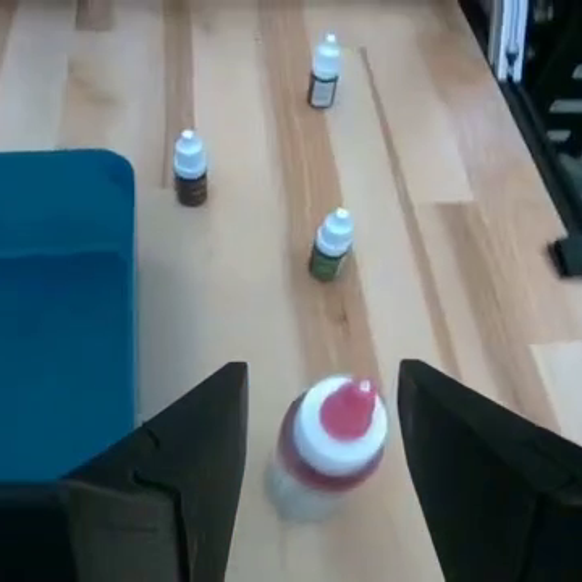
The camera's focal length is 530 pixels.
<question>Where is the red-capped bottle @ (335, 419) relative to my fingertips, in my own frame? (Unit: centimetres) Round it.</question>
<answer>Right: 1 cm, down: 3 cm, forward: 3 cm.</answer>
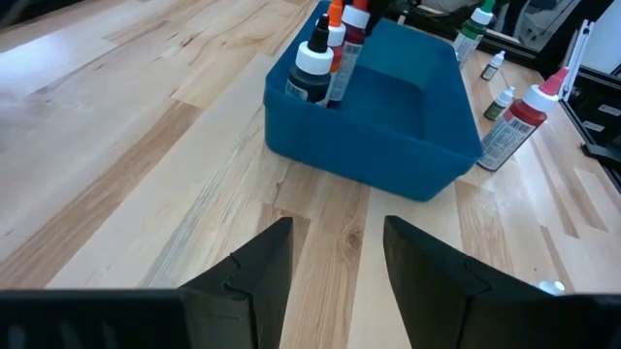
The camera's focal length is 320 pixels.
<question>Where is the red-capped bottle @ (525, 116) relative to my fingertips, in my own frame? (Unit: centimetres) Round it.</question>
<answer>Right: 20 cm, up: 1 cm, forward: 22 cm.</answer>
